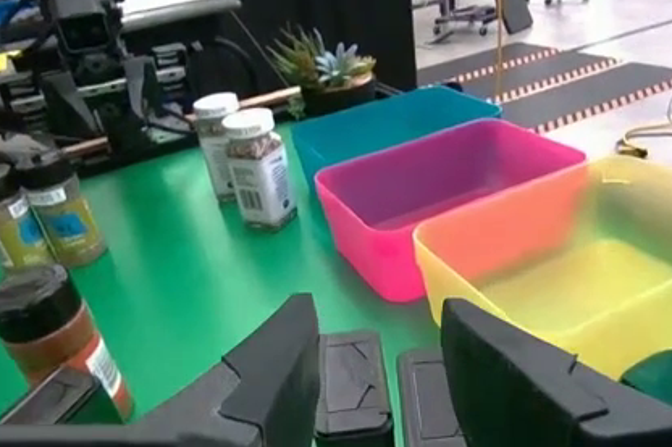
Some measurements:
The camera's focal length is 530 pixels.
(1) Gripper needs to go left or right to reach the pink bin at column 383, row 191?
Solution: right
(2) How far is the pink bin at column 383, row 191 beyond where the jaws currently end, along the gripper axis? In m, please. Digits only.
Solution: 0.358
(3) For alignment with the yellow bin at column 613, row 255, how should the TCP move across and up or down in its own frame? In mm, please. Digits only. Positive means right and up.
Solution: [198, -100]
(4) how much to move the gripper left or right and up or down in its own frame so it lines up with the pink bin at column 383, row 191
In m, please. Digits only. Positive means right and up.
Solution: [0.035, -0.079]
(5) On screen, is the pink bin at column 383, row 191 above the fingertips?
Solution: yes
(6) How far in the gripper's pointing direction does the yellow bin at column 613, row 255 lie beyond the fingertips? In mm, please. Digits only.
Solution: 261
